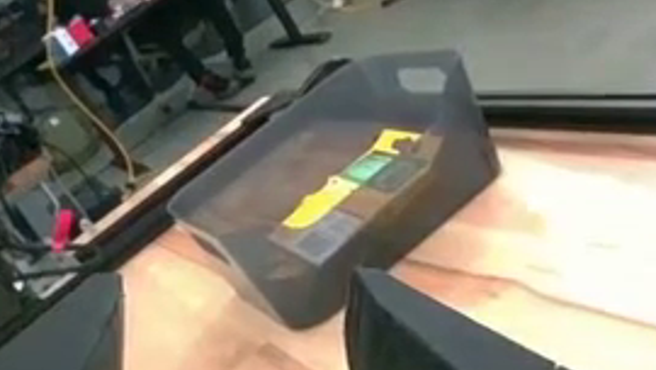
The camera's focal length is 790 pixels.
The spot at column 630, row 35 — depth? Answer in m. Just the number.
2.56

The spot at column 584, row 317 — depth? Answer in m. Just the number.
0.38

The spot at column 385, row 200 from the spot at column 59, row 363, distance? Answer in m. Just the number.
0.42

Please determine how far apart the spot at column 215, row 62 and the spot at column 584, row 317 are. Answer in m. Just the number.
4.18

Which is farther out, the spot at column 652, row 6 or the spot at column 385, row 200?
spot at column 652, row 6

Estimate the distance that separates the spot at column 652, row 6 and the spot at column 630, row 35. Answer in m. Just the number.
0.17

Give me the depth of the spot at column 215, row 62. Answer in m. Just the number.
4.42

